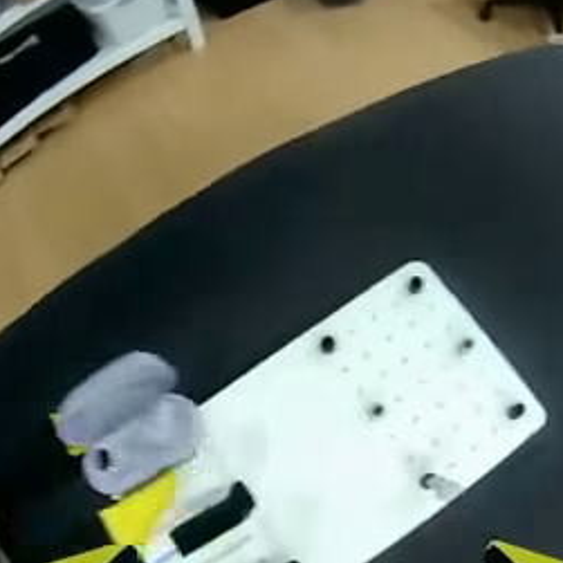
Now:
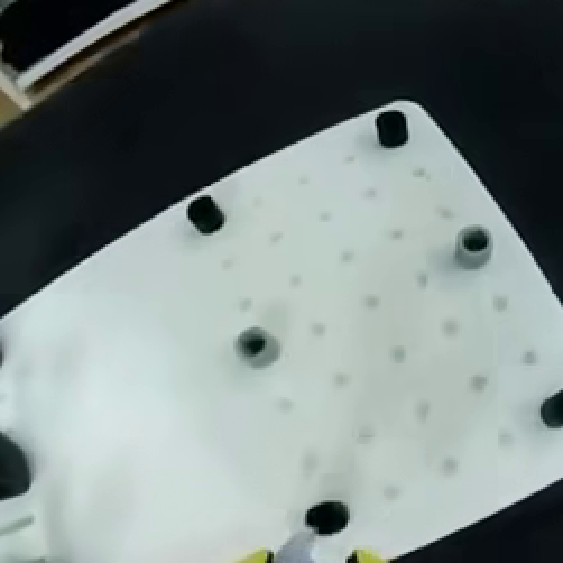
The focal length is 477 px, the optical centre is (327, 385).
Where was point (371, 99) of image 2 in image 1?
[391, 259]
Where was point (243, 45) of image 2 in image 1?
[294, 213]
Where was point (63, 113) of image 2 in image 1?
[159, 259]
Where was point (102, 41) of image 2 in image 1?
[31, 125]
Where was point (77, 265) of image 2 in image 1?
[238, 379]
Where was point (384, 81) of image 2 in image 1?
[393, 243]
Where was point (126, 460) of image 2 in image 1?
[313, 483]
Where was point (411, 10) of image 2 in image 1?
[397, 179]
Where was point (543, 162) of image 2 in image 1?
[489, 287]
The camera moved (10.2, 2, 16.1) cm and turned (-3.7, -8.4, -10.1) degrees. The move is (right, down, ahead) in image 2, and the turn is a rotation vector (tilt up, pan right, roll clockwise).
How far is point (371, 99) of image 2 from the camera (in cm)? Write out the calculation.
In image 1: (391, 259)
Lens distortion: too large to triangulate
Depth ≈ 18.6 cm
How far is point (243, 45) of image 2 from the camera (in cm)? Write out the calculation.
In image 1: (294, 213)
Lens distortion: too large to triangulate
Depth ≈ 21.0 cm
